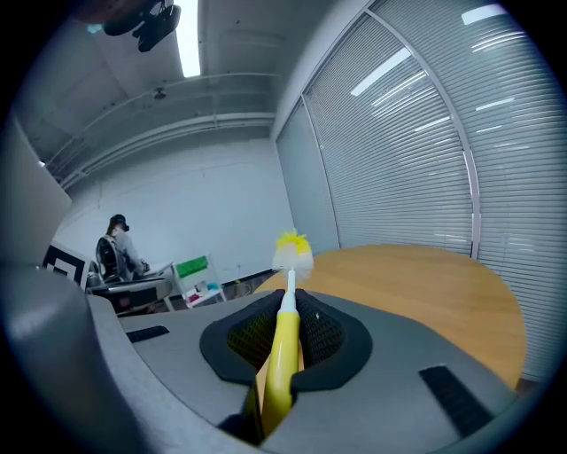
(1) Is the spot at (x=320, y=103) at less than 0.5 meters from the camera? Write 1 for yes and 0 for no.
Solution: 0
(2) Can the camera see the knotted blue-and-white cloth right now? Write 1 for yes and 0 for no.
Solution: 0
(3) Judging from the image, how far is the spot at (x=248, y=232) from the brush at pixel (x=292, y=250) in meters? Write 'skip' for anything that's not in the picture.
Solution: Just about 2.17 meters.
